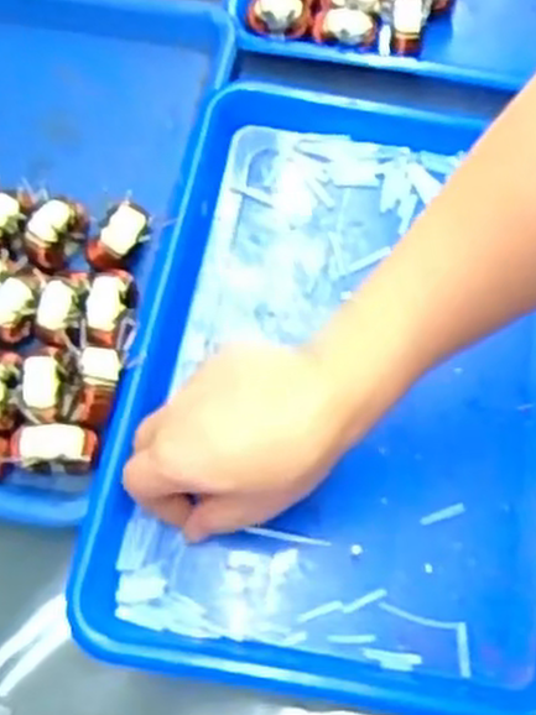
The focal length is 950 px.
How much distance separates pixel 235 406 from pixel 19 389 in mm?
128

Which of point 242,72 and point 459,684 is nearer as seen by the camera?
point 459,684

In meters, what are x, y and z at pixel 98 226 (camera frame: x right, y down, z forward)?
(-0.095, -0.075, 0.539)

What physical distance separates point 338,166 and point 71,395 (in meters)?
0.210

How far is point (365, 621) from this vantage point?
490 mm

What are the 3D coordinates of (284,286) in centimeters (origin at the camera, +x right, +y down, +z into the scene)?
(1.0, -4.2, 55.0)

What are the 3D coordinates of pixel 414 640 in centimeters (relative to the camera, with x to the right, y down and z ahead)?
(7.4, 13.8, 48.6)

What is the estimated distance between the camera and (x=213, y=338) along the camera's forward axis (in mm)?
542

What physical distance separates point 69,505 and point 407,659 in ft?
0.604

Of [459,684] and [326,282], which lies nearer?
[459,684]

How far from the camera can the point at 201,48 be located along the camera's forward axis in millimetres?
597

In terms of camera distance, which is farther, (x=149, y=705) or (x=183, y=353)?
(x=183, y=353)

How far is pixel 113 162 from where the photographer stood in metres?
0.586

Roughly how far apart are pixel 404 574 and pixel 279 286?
0.567 feet

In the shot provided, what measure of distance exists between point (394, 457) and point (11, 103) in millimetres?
327

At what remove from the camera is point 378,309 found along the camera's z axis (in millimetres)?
399

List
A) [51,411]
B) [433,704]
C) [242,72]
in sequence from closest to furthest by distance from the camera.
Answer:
[433,704]
[51,411]
[242,72]

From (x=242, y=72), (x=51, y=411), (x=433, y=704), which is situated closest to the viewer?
(x=433, y=704)

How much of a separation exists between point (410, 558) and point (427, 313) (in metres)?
0.165

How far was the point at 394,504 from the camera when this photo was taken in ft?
1.681

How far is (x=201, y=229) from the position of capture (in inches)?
22.28

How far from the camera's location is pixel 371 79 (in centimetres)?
57.0

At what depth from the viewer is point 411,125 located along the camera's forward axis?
1.843 ft
